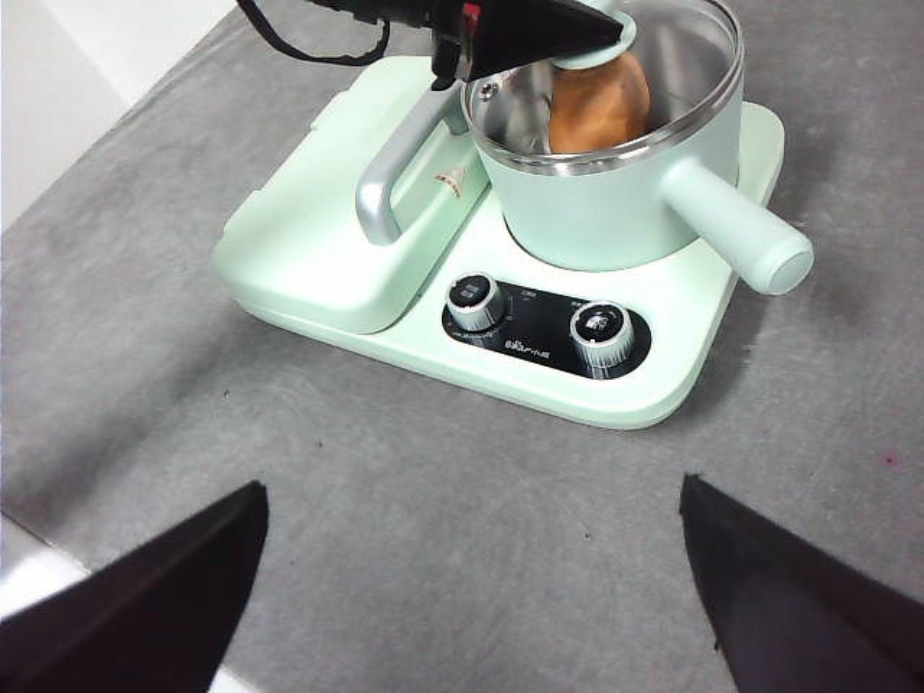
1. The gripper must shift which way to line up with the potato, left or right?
Right
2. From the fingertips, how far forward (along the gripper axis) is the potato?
28.4 centimeters
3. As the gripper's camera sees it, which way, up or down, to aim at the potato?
Up
